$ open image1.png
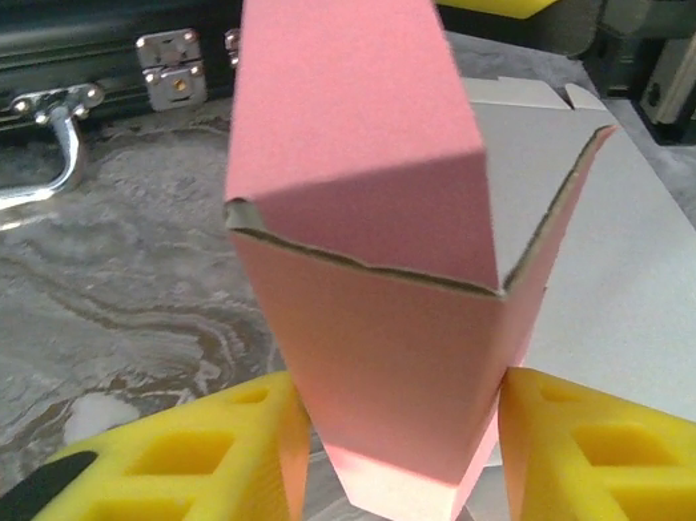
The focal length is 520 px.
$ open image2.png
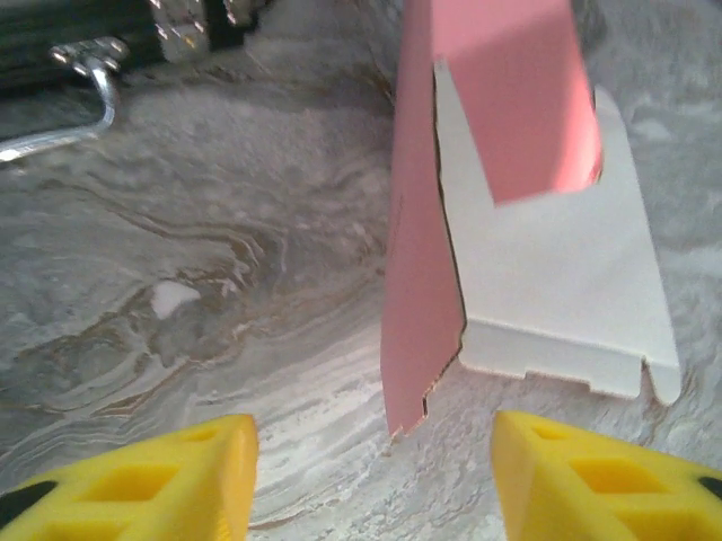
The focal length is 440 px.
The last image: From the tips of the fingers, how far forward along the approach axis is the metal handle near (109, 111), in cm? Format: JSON {"estimate_cm": 18.2}
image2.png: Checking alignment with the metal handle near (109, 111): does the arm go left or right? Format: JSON {"estimate": "left"}
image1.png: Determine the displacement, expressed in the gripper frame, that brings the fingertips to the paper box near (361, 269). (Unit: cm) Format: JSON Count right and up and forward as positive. {"right_cm": -0.4, "up_cm": 4.3, "forward_cm": -2.4}
